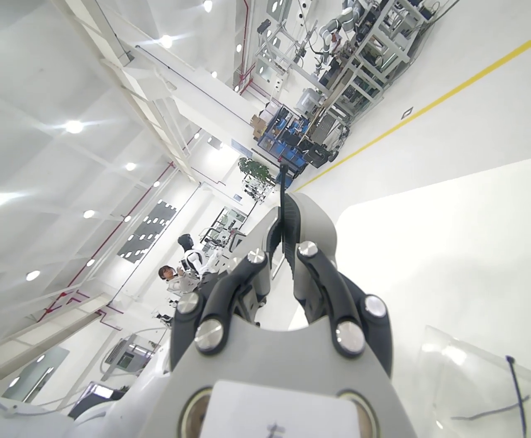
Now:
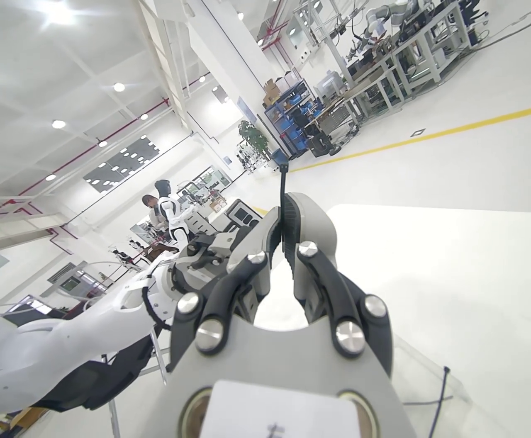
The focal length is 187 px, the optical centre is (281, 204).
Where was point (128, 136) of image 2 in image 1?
[147, 205]
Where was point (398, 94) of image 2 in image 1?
[375, 86]
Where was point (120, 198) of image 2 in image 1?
[152, 262]
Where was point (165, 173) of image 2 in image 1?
[186, 228]
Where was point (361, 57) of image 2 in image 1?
[328, 68]
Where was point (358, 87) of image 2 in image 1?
[335, 93]
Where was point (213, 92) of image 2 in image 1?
[208, 143]
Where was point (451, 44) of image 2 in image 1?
[407, 26]
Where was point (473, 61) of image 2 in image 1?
[434, 32]
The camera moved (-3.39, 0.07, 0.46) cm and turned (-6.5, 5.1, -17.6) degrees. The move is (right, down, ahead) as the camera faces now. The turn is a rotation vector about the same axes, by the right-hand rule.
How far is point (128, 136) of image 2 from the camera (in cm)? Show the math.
In image 1: (147, 205)
Lens distortion: small
With the camera's turn undone = (147, 205) rotated by (6.5, -5.1, 17.6) degrees = (127, 136)
Parallax in x = 127 - 128 = -1 px, too small to triangulate
Estimated depth ~ 574.0 cm
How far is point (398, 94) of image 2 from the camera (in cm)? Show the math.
In image 1: (375, 86)
Lens distortion: small
With the camera's turn undone = (375, 86) rotated by (6.5, -5.1, 17.6) degrees = (396, 95)
Parallax in x = 396 - 398 = -2 px, too small to triangulate
Estimated depth ~ 311.2 cm
